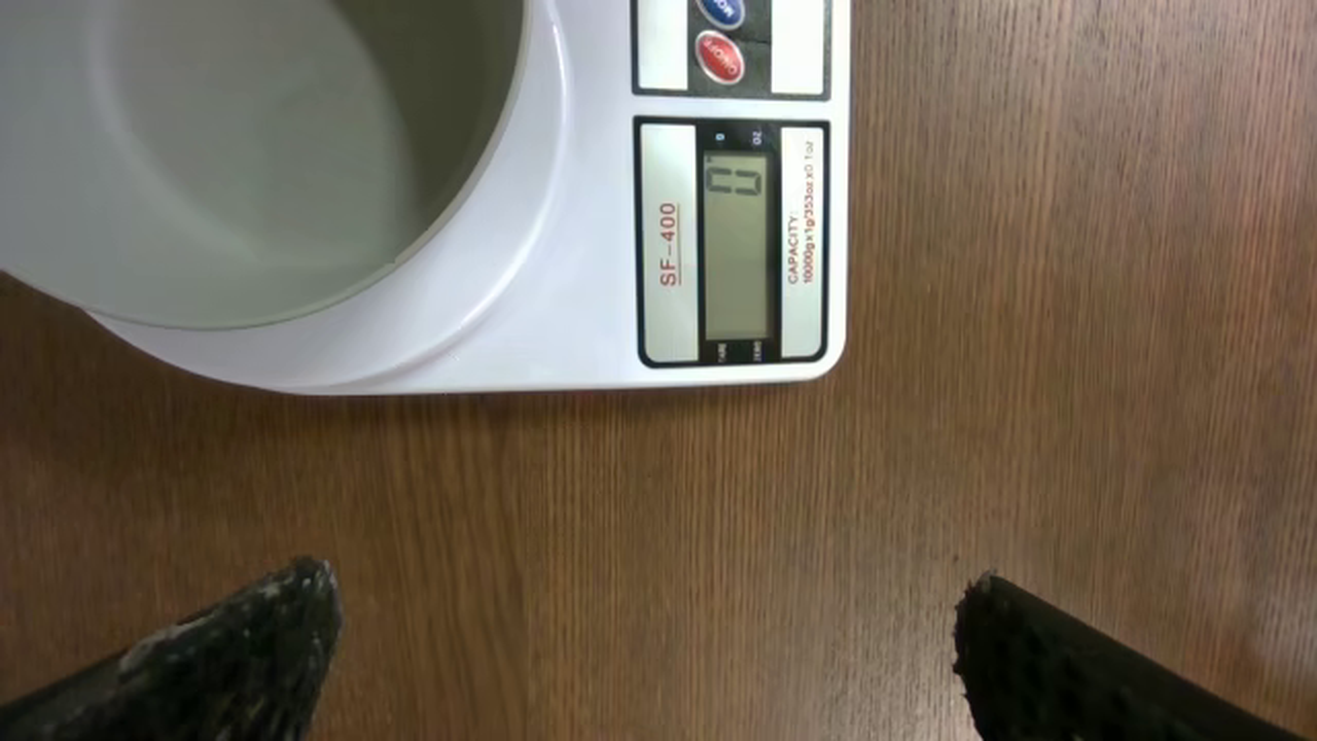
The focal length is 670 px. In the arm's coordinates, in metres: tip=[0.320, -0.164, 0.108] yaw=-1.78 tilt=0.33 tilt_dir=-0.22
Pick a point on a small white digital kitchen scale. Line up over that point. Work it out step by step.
Small white digital kitchen scale: at (628, 266)
Spot straight below the gripper: (656, 432)
Gap right in the image ≈ -0.009 m
Gap up in the image ≈ 0.051 m
Image right, in the arm's axes = (cos(yaw), sin(yaw)) = (cos(-1.78), sin(-1.78)) = (-0.208, -0.978)
Image up, in the arm's axes = (-sin(yaw), cos(yaw)) = (0.978, -0.208)
Move = gap right * image right + gap up * image up = -0.009 * (-0.208, -0.978) + 0.051 * (0.978, -0.208) = (0.052, -0.002) m
New position = tip + move = (0.320, -0.164) + (0.052, -0.002) = (0.372, -0.166) m
Length of the move = sqrt(0.052^2 + (-0.002)^2) = 0.052 m
Lined up to begin with (within 0.02 m)? 0.052 >= 0.02, so no
